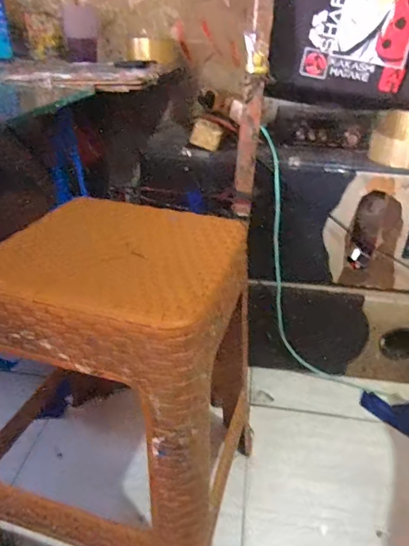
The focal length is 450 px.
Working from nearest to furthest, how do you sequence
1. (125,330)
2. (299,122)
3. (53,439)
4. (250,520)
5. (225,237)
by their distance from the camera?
(125,330) < (225,237) < (250,520) < (53,439) < (299,122)

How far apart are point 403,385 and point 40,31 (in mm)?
1120

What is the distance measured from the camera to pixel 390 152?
833 millimetres

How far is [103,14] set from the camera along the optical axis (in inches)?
39.58

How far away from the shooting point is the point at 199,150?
858mm

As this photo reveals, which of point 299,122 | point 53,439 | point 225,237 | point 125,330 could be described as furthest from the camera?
point 299,122

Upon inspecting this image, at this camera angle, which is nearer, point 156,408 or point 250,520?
point 156,408

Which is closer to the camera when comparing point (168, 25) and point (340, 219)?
point (340, 219)

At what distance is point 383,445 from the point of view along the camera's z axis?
0.89 metres

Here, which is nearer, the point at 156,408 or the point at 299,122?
the point at 156,408

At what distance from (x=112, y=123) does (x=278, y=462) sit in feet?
2.30

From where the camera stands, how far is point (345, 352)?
3.336 ft

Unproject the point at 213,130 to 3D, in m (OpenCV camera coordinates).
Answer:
(0.017, -0.275, 0.855)

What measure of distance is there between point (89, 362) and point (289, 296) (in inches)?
23.28

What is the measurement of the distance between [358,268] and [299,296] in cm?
13.3

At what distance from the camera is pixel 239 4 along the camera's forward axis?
37.75 inches

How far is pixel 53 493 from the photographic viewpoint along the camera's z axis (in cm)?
80.5

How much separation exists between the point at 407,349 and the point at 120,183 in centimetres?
71.2

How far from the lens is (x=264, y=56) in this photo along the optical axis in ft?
2.41

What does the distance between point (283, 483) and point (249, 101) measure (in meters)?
0.68

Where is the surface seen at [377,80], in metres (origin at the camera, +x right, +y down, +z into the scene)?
(0.297, -0.330, 0.763)

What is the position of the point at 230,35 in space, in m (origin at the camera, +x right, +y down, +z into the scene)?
(0.059, -0.536, 0.997)

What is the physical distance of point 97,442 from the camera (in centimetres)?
89.7
